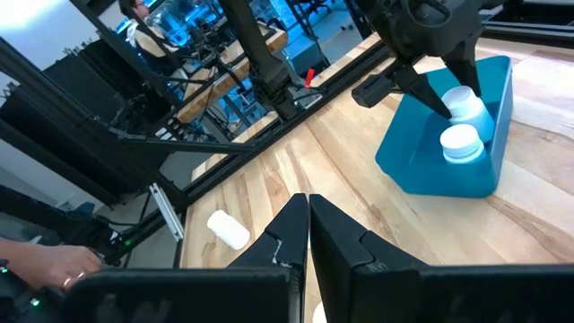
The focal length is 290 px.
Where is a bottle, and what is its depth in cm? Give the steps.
Location: (465, 106)
Edges: (452, 88), (484, 142)
Size in pixels = √((484 - 452)² + (142 - 88)²) = 63 px
Real size ≈ 8.0 cm
Depth = focal length · real size / size in pixels = 290 · 8.0 / 63 = 36.8 cm
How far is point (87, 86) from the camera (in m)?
3.274
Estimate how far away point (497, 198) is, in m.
0.315
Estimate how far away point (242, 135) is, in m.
0.887
